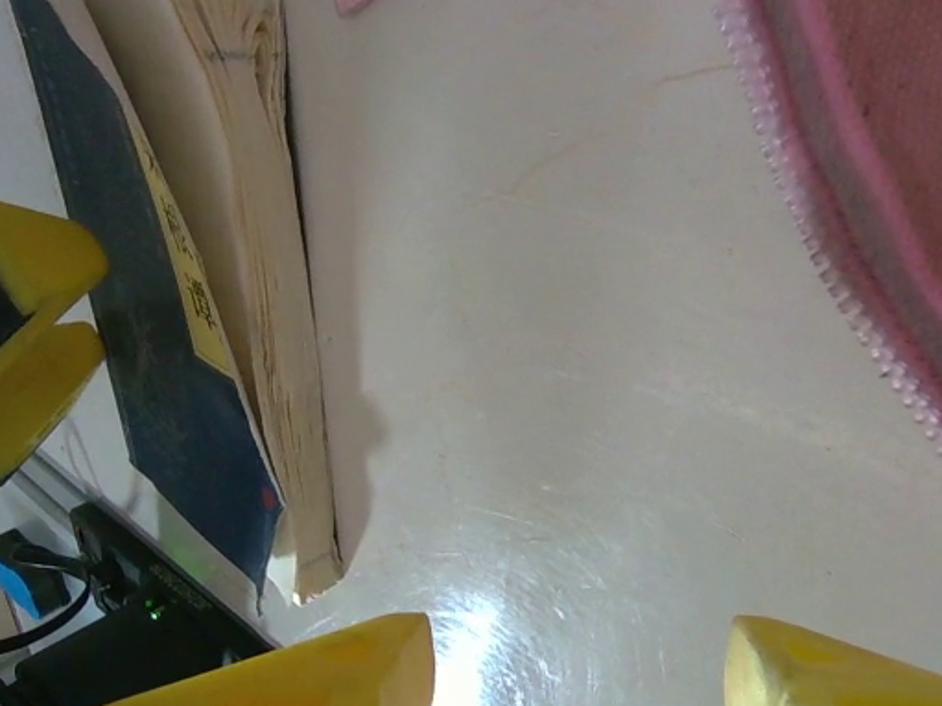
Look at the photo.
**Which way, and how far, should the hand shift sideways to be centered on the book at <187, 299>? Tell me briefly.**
Roughly 4.7 inches to the left.

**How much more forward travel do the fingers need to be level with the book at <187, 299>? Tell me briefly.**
The book at <187, 299>: 5.4 inches.

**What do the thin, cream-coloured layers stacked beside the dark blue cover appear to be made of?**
Paper

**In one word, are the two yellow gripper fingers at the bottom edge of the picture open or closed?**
Open

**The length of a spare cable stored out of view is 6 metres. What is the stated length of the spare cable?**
6 metres

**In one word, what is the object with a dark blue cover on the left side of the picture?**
Book

